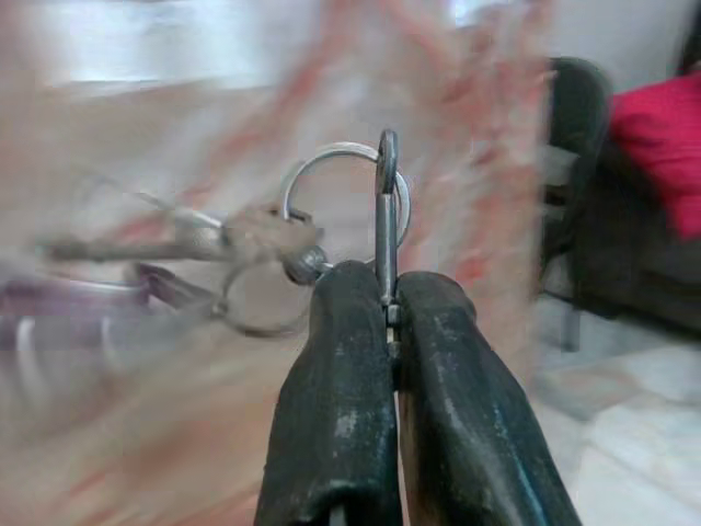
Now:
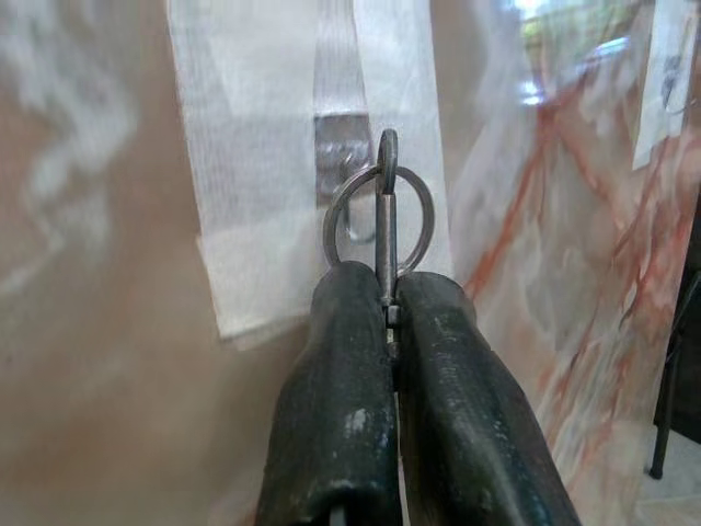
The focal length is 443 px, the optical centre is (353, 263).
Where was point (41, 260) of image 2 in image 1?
out of view
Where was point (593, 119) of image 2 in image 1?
out of view
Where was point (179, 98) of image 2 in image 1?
out of view
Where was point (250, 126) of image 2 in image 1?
out of view
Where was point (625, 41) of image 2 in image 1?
out of view
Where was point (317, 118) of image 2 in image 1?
out of view
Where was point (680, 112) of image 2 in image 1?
out of view
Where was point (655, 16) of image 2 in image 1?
out of view
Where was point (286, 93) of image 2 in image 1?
out of view
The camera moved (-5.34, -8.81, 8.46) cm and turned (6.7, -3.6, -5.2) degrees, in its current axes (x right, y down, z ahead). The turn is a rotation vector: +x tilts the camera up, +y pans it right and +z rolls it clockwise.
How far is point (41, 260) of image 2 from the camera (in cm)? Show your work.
Same point in image 1: out of view, so can't triangulate
Depth ≈ 8.4 cm
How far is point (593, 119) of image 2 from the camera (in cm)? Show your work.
Same point in image 1: out of view, so can't triangulate
Depth ≈ 23.3 cm
